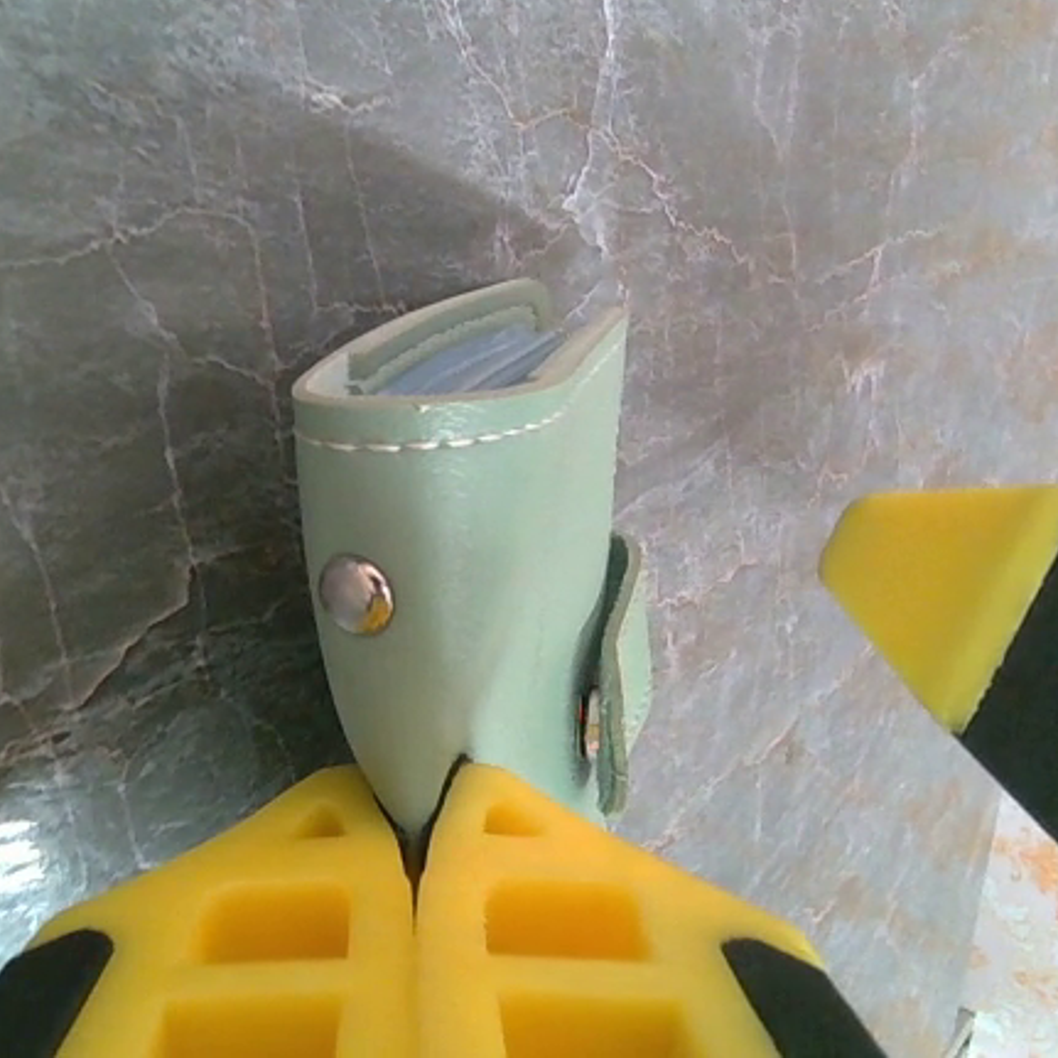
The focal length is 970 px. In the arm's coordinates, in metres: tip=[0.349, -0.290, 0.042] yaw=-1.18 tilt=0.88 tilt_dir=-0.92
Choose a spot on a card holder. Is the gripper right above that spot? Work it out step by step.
Card holder: pixel (474, 543)
Where the gripper would land: (226, 732)
Offset right in the picture ≈ 0.001 m
Offset up in the picture ≈ 0.030 m
Picture right, in the arm's axes = (cos(yaw), sin(yaw)) = (cos(-1.18), sin(-1.18)) = (0.381, -0.925)
Picture up, in the arm's axes = (-sin(yaw), cos(yaw)) = (0.925, 0.381)
Move = offset right × picture right + offset up × picture up = 0.001 × (0.381, -0.925) + 0.030 × (0.925, 0.381) = (0.028, 0.011) m
New position = tip + move = (0.349, -0.290) + (0.028, 0.011) = (0.377, -0.279) m
Length of the move = √(0.028² + 0.011²) = 0.030 m
Lined up (within 0.02 m)? 0.030 ≥ 0.02, so no
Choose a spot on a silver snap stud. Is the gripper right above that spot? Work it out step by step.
Silver snap stud: pixel (354, 595)
Where the gripper would land: (226, 732)
Offset right in the picture ≈ -0.007 m (measured in the arm's xy plane; from this camera angle, the point appears right of the landing spot)
Offset up in the picture ≈ 0.027 m
Picture right, in the arm's axes = (cos(yaw), sin(yaw)) = (cos(-1.18), sin(-1.18)) = (0.381, -0.925)
Picture up, in the arm's axes = (-sin(yaw), cos(yaw)) = (0.925, 0.381)
Move = offset right × picture right + offset up × picture up = -0.007 × (0.381, -0.925) + 0.027 × (0.925, 0.381) = (0.022, 0.017) m
New position = tip + move = (0.349, -0.290) + (0.022, 0.017) = (0.371, -0.273) m
Length of the move = √(0.022² + 0.017²) = 0.028 m
Lined up (within 0.02 m)? 0.028 ≥ 0.02, so no
